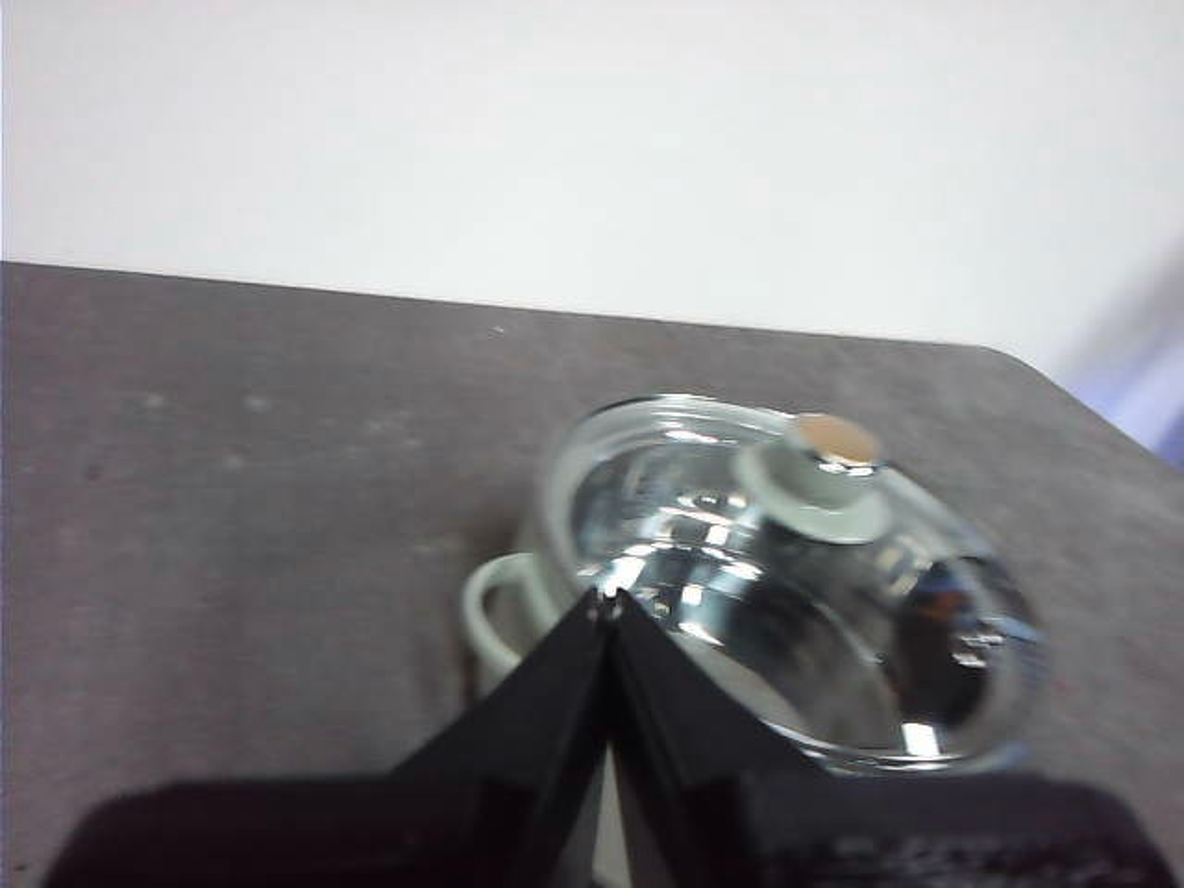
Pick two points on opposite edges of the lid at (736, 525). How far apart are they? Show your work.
True span ≈ 23.0 cm
Opposite edges: (577, 423), (1024, 711)
Span in pixels = √((1024 − 577)² + (711 − 423)²) = 532 px
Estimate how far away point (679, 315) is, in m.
0.919
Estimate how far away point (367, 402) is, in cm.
63.1
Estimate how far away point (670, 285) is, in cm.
88.9
